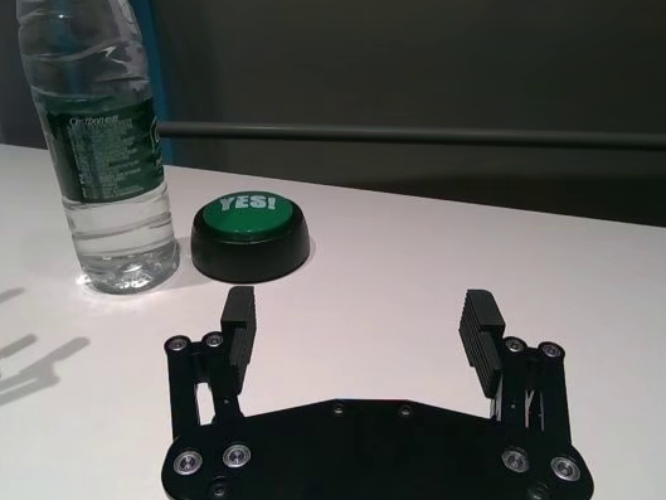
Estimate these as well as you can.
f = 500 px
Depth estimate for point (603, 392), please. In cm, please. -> 25.8 cm
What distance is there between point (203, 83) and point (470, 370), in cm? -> 82.1 cm
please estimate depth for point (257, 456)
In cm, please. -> 10.4 cm
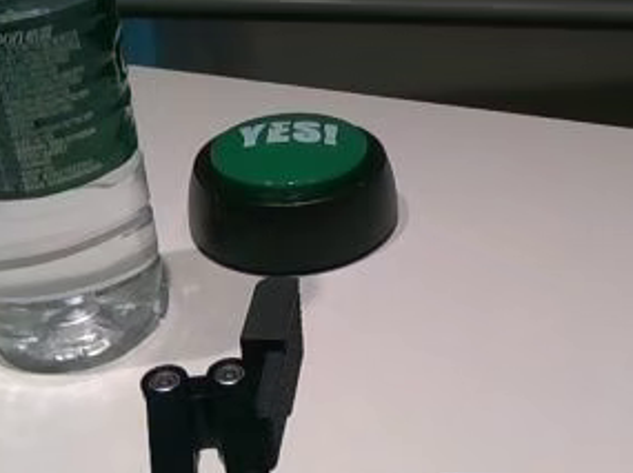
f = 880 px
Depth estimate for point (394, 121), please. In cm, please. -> 44.9 cm
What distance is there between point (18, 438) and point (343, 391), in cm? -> 10.0 cm
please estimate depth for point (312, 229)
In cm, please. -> 33.3 cm
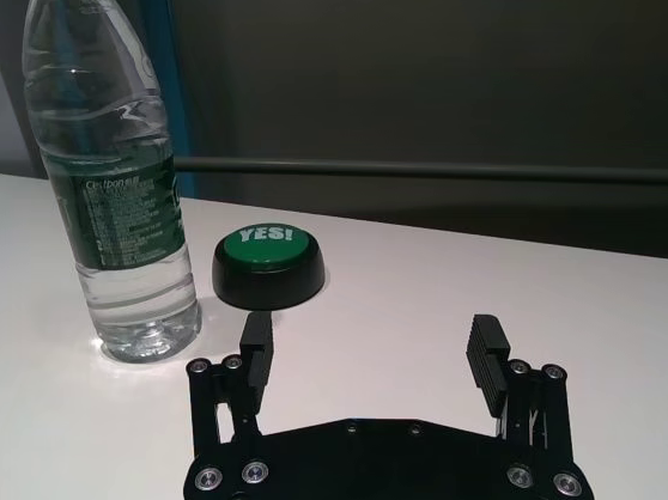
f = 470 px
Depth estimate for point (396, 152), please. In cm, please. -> 91.2 cm
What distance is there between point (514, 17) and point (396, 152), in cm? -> 29.3 cm
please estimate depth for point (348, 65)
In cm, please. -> 85.0 cm
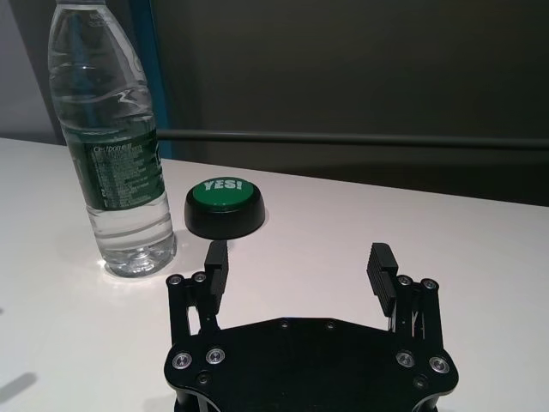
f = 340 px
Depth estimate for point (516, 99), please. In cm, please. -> 78.2 cm
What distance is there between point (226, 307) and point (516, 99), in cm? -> 86.1 cm
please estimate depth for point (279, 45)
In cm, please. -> 81.5 cm
